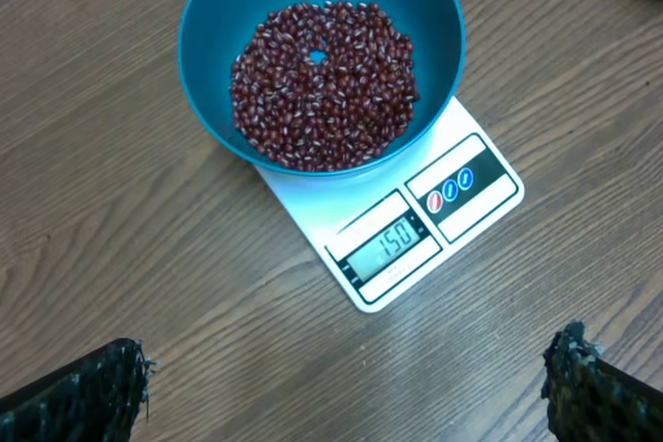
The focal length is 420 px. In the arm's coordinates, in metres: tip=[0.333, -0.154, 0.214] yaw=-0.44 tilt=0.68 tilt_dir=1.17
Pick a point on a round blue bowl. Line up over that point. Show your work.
Round blue bowl: at (232, 4)
Spot straight below the gripper: (357, 327)
Offset right in the picture: about -0.084 m
Offset up in the picture: about 0.207 m
Picture right, in the arm's axes = (cos(yaw), sin(yaw)) = (cos(-0.44), sin(-0.44)) = (0.905, -0.426)
Picture up, in the arm's axes = (-sin(yaw), cos(yaw)) = (0.426, 0.905)
Move = offset right * picture right + offset up * picture up = -0.084 * (0.905, -0.426) + 0.207 * (0.426, 0.905) = (0.012, 0.223) m
Goal = tip + move = (0.333, -0.154) + (0.012, 0.223) = (0.345, 0.069) m
Distance to move = sqrt(0.012^2 + 0.223^2) = 0.223 m
Lined up to begin with (within 0.02 m)? 0.223 >= 0.02, so no
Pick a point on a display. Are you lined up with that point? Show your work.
Display: at (388, 246)
Spot straight below the gripper: (357, 327)
Offset right in the picture: about 0.022 m
Offset up in the picture: about 0.057 m
Picture right, in the arm's axes = (cos(yaw), sin(yaw)) = (cos(-0.44), sin(-0.44)) = (0.905, -0.426)
Picture up, in the arm's axes = (-sin(yaw), cos(yaw)) = (0.426, 0.905)
Move = offset right * picture right + offset up * picture up = 0.022 * (0.905, -0.426) + 0.057 * (0.426, 0.905) = (0.044, 0.042) m
Goal = tip + move = (0.333, -0.154) + (0.044, 0.042) = (0.377, -0.112) m
Distance to move = sqrt(0.044^2 + 0.042^2) = 0.061 m
Lined up (within 0.02 m)? 0.061 >= 0.02, so no
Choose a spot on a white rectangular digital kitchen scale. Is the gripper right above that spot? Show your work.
White rectangular digital kitchen scale: at (388, 220)
Spot straight below the gripper: (357, 327)
Offset right in the picture: about 0.021 m
Offset up in the picture: about 0.075 m
Picture right, in the arm's axes = (cos(yaw), sin(yaw)) = (cos(-0.44), sin(-0.44)) = (0.905, -0.426)
Picture up, in the arm's axes = (-sin(yaw), cos(yaw)) = (0.426, 0.905)
Move = offset right * picture right + offset up * picture up = 0.021 * (0.905, -0.426) + 0.075 * (0.426, 0.905) = (0.051, 0.059) m
Goal = tip + move = (0.333, -0.154) + (0.051, 0.059) = (0.384, -0.095) m
Distance to move = sqrt(0.051^2 + 0.059^2) = 0.078 m
Lined up (within 0.02 m)? 0.078 >= 0.02, so no
